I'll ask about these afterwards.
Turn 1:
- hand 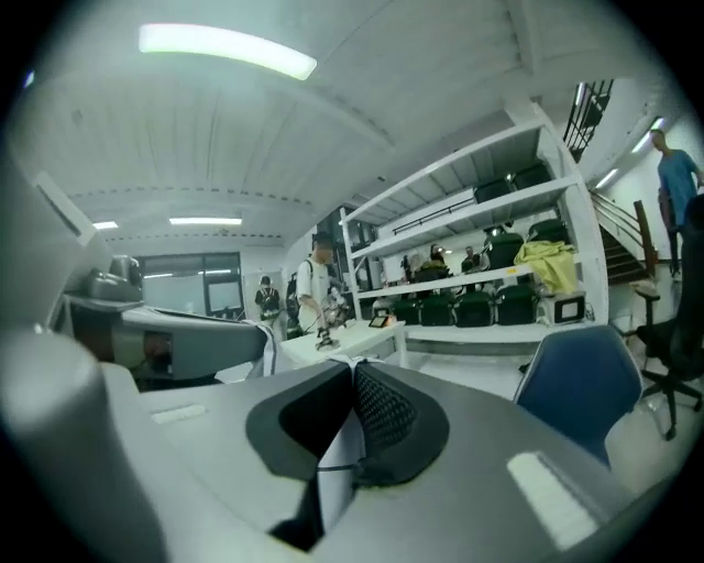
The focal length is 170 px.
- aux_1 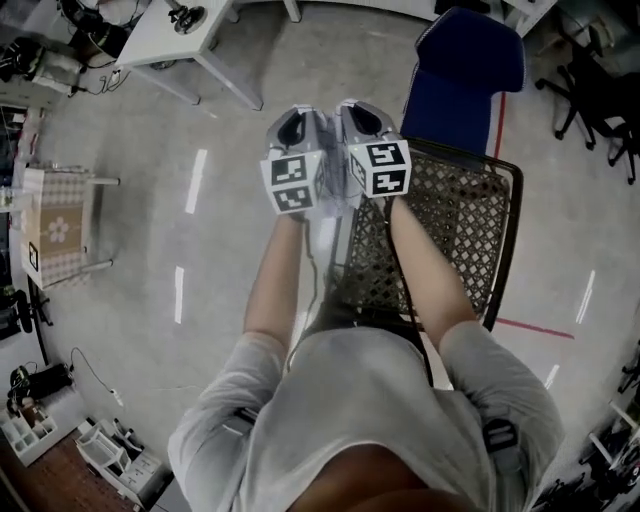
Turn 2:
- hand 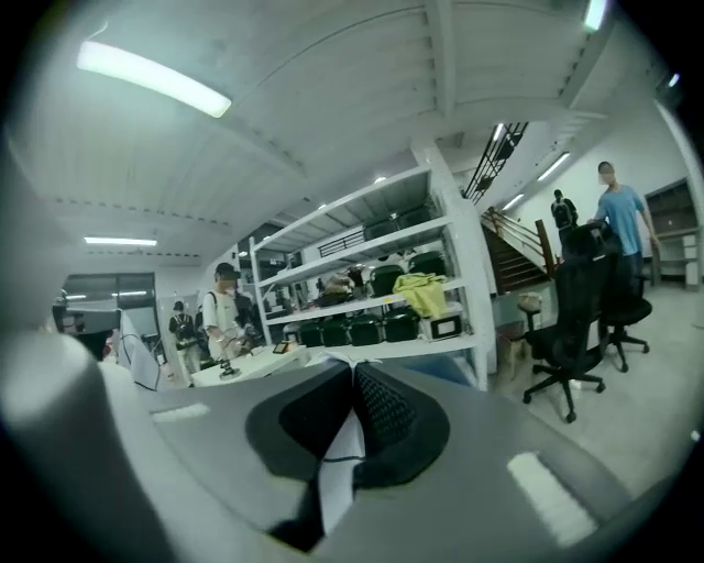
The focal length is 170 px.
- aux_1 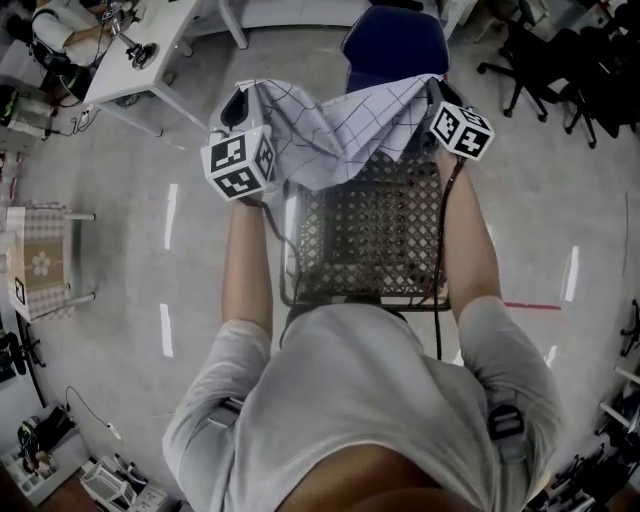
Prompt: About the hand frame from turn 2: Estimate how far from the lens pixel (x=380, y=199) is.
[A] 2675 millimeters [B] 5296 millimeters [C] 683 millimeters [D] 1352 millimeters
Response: D

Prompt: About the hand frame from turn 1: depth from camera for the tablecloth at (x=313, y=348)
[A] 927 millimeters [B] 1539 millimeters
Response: A

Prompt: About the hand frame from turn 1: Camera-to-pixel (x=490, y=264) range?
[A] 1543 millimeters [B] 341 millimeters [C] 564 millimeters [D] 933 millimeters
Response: D

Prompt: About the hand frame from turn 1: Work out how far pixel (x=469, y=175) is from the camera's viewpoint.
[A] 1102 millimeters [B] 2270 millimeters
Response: A

